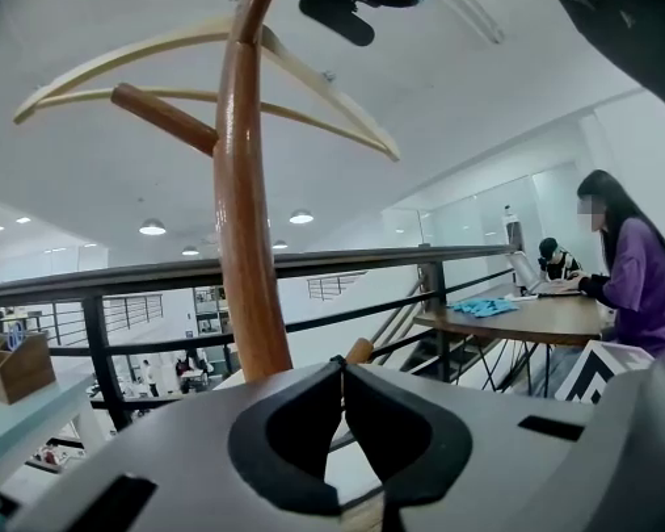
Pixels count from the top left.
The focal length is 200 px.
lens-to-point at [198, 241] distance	5.76 m
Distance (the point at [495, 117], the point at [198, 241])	7.52 m
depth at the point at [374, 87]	2.21 m
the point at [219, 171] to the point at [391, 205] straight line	3.68 m
